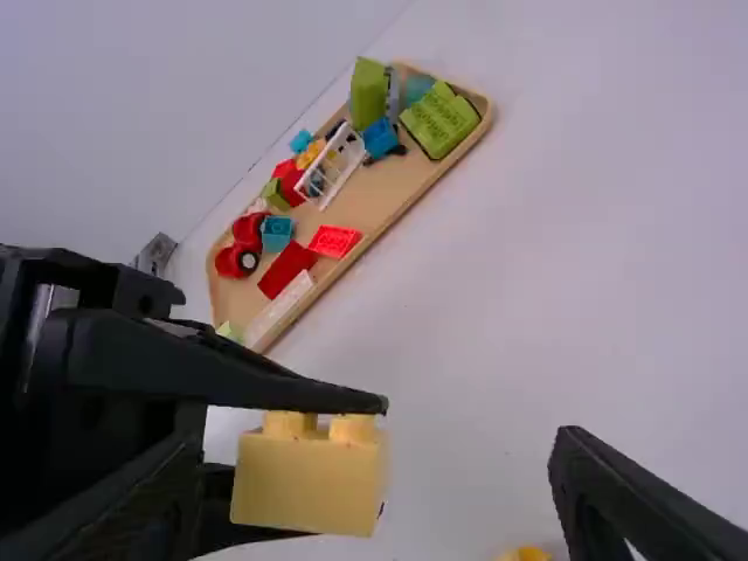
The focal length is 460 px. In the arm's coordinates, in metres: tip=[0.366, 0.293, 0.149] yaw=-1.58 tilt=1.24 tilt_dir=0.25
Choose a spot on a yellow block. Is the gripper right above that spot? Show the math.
Yellow block: at (305, 476)
Where the gripper would land: below the image
Error right in the image ≈ -0.021 m
Error up in the image ≈ 0.000 m
Image right, in the arm's axes = (cos(yaw), sin(yaw)) = (cos(-1.58), sin(-1.58)) = (-0.009, -1.000)
Image up, in the arm's axes = (-sin(yaw), cos(yaw)) = (1.000, -0.009)
Move = error right · image right + error up · image up = -0.021 · (-0.009, -1.000) + 0.000 · (1.000, -0.009) = (0.000, 0.021) m
Goal = tip + move = (0.366, 0.293) + (0.000, 0.021) = (0.366, 0.314) m
Length of the move = √(0.000² + 0.021²) = 0.021 m
Lined up (within 0.02 m)? 0.021 ≥ 0.02, so no
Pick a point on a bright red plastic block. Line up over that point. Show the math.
Bright red plastic block: at (333, 242)
Where the gripper would land: below the image
Error right in the image ≈ -0.173 m
Error up in the image ≈ 0.298 m
Image right, in the arm's axes = (cos(yaw), sin(yaw)) = (cos(-1.58), sin(-1.58)) = (-0.009, -1.000)
Image up, in the arm's axes = (-sin(yaw), cos(yaw)) = (1.000, -0.009)
Move = error right · image right + error up · image up = -0.173 · (-0.009, -1.000) + 0.298 · (1.000, -0.009) = (0.300, 0.170) m
Goal = tip + move = (0.366, 0.293) + (0.300, 0.170) = (0.666, 0.463) m
Length of the move = √(0.300² + 0.170²) = 0.345 m
Already lined up (within 0.02 m)? 0.345 ≥ 0.02, so no
